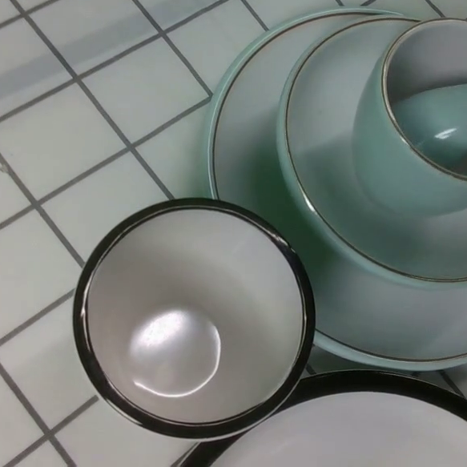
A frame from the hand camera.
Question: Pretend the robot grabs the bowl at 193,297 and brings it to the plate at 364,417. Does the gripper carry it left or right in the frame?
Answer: Right.

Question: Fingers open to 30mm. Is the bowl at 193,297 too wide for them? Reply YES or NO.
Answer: YES.

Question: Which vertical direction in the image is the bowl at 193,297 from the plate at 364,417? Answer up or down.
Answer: Up.

